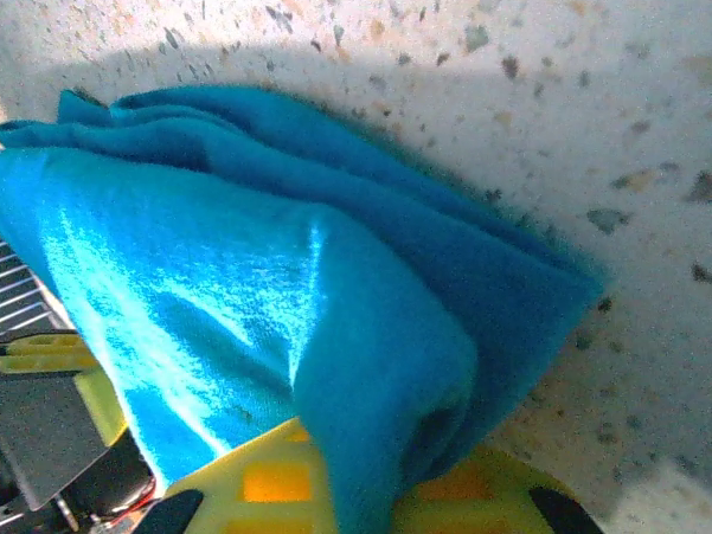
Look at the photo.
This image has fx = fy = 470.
Q1. Could you figure out which of point x=707, y=257 and the t-shirt at pixel x=274, y=285 is farther away?
A1. The t-shirt at pixel x=274, y=285

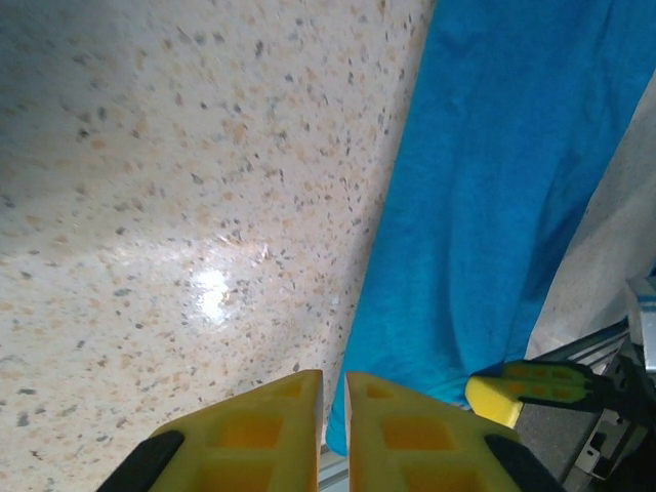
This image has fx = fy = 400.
Q2. Could you figure out which of the t-shirt at pixel x=492, y=185 and point x=272, y=170 is farther away?
A2. The t-shirt at pixel x=492, y=185

